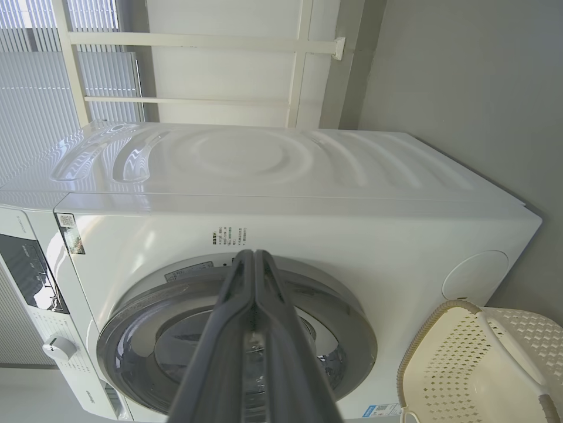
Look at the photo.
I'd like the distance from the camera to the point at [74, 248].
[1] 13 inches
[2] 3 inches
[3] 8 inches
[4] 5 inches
[1]
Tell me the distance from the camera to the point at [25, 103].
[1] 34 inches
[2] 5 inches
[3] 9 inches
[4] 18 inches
[1]
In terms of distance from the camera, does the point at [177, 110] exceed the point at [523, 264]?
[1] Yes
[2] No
[1]
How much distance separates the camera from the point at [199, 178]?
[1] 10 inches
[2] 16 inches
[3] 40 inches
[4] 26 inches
[2]
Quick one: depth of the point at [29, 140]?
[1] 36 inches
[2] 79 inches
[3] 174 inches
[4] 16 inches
[1]
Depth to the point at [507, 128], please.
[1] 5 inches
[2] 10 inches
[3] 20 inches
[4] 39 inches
[3]
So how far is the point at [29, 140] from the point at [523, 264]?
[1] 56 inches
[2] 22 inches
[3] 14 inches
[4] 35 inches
[1]
